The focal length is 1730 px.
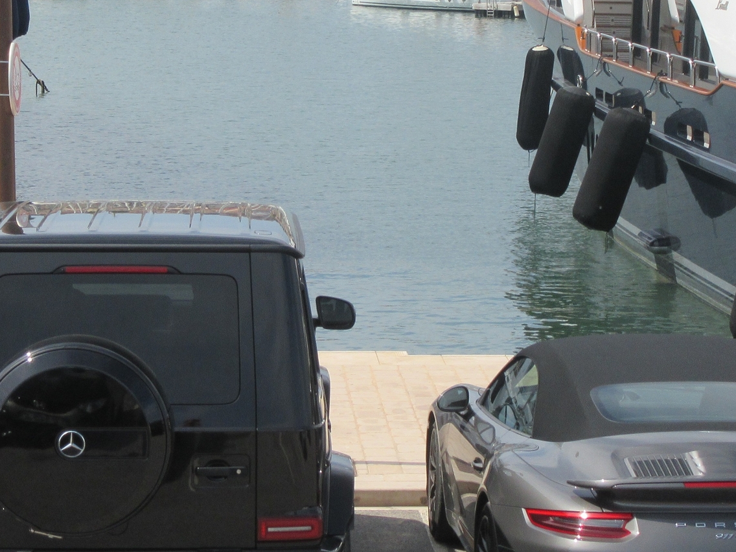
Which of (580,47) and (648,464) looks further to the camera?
(580,47)

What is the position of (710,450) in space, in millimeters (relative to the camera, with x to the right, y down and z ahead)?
(1299, 662, 6630)

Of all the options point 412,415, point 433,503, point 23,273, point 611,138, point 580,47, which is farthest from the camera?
point 580,47

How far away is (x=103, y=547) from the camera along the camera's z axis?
20.3ft

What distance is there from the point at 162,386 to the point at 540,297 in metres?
16.1

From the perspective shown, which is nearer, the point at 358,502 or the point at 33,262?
the point at 33,262

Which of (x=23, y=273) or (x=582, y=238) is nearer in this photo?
(x=23, y=273)

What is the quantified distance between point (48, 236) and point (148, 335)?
0.51 meters

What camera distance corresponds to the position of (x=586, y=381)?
7.26m

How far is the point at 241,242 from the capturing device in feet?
20.6

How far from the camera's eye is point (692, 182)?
19420 millimetres

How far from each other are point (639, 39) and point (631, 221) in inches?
104

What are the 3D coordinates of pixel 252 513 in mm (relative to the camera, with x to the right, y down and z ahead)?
(-415, 852, 6216)

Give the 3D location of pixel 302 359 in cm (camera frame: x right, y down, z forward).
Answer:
(-24, 30, 624)

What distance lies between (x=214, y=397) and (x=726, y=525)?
1944 millimetres

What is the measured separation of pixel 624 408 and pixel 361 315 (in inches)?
536

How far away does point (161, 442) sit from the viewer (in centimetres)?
605

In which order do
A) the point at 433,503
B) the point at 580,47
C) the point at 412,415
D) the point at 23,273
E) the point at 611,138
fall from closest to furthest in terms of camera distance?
1. the point at 23,273
2. the point at 433,503
3. the point at 412,415
4. the point at 611,138
5. the point at 580,47

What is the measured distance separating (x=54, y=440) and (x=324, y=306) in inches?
84.4

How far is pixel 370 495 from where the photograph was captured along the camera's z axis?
950 centimetres

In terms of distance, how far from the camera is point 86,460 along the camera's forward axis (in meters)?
6.02

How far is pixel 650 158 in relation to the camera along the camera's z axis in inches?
832

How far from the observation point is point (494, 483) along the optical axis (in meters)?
7.11
